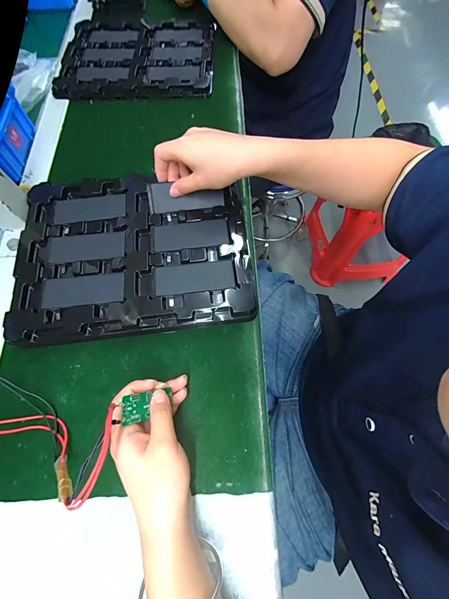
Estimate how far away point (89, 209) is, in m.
0.35
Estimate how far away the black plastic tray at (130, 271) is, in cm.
33.9
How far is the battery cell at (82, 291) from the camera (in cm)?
31.0
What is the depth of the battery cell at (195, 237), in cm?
33.5
